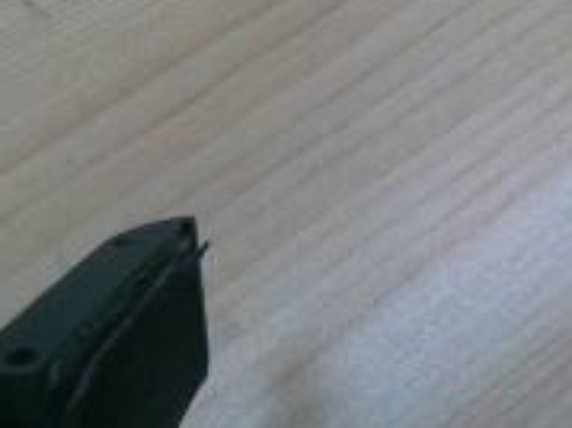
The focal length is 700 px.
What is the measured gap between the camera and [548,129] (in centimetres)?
14.3

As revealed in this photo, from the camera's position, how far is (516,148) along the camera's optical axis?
0.14m

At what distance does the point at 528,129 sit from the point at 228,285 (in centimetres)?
7.2

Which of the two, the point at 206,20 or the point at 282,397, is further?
the point at 206,20

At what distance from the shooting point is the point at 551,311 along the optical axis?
12.9 centimetres

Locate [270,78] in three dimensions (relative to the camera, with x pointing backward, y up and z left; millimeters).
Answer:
(-162, 31, 3)

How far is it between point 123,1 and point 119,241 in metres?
0.11

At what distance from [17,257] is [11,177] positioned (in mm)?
19

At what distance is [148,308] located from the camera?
0.263ft

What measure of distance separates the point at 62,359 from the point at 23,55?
0.13 metres

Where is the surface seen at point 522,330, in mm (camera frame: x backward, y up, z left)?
(-129, -23, -46)

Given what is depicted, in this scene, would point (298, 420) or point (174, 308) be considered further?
point (298, 420)

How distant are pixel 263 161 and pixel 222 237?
1.9cm

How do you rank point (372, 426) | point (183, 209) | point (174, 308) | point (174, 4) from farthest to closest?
point (174, 4), point (183, 209), point (372, 426), point (174, 308)

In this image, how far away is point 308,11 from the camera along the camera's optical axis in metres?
0.17

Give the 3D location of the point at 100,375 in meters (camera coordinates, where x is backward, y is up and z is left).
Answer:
(-0.071, -0.016, 0.017)

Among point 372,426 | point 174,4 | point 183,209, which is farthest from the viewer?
point 174,4

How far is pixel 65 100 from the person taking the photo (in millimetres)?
170

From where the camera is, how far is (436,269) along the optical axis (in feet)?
0.45

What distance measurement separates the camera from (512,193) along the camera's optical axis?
0.14 meters

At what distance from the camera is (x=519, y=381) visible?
12.5 cm

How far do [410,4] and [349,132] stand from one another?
1.44 inches

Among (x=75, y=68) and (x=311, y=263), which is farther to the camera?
(x=75, y=68)
